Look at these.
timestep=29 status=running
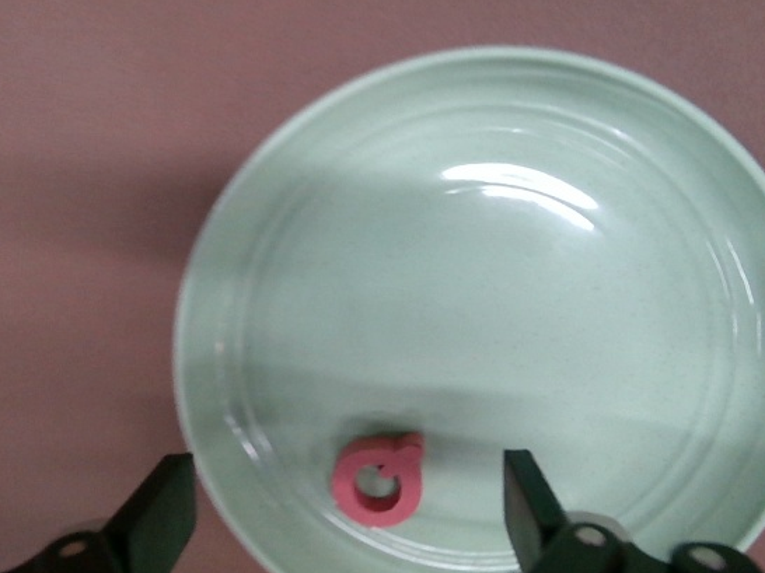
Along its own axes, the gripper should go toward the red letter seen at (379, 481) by 9 mm right and 21 mm down.
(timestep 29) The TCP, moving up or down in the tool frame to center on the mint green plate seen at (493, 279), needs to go 53 mm up.
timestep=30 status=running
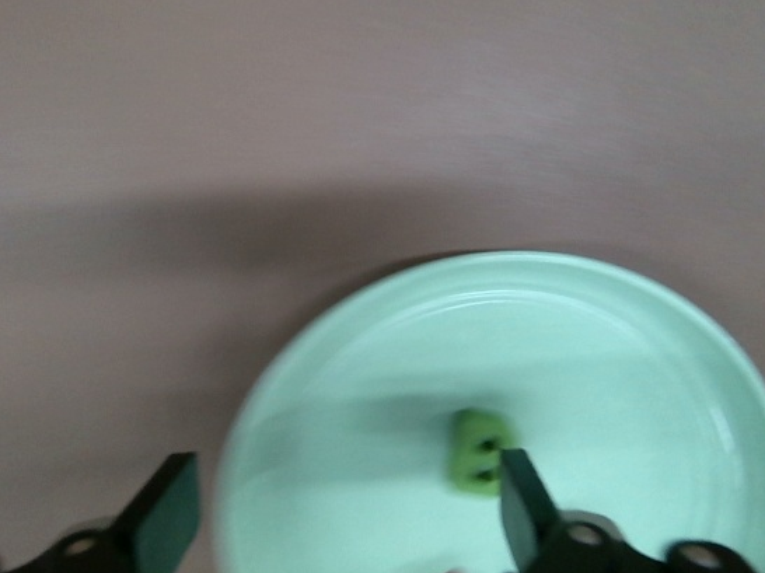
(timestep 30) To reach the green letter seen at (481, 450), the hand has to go right.
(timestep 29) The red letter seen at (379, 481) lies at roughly 195 mm from the camera.
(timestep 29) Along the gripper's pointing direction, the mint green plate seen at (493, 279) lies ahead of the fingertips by 24 mm.
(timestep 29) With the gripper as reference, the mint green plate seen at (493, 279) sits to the right.
